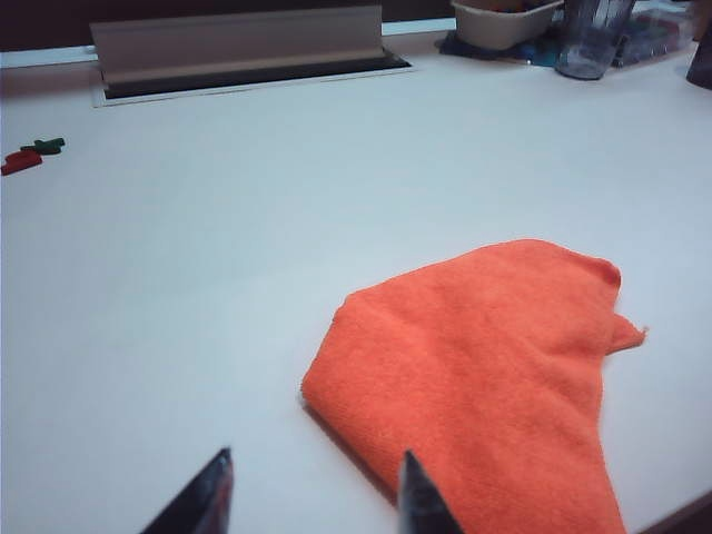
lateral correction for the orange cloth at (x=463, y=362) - Right.
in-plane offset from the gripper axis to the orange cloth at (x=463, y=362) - Right 0.058 m, then down 0.089 m.
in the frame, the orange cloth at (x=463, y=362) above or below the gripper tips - Above.
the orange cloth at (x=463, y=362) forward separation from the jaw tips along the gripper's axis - 0.140 m.
